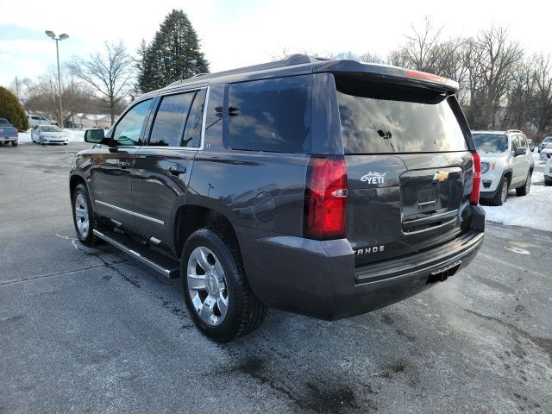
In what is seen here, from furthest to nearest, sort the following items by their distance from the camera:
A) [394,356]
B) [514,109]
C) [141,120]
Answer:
1. [514,109]
2. [141,120]
3. [394,356]

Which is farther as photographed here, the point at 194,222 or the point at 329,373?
the point at 194,222

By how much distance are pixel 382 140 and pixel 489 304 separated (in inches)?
91.2

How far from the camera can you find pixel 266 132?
8.64ft

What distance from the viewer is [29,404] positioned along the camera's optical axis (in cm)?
231

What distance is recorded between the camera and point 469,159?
328 centimetres

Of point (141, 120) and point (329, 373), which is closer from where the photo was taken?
point (329, 373)

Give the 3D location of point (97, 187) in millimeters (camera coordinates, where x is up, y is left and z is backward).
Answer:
(229, 2102, -4715)

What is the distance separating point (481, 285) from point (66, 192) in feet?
29.9

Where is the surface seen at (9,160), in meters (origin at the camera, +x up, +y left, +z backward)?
(2.07, 11.96, -17.95)

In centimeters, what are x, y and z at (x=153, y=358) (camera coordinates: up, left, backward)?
(-106, 85, -279)

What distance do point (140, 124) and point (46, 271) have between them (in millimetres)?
1974

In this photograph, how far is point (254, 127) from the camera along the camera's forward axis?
2736mm

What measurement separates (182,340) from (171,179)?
4.18 ft

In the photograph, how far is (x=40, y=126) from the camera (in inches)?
1193

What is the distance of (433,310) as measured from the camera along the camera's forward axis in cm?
366

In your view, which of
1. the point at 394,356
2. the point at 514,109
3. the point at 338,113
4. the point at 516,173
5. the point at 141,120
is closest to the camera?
the point at 338,113

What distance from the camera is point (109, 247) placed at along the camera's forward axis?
5.32 meters

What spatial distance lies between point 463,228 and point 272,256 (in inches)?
72.8

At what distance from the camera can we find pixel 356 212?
2357 millimetres

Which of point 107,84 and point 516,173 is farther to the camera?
point 107,84

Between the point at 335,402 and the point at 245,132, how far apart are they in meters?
1.82

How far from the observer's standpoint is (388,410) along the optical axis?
232 centimetres
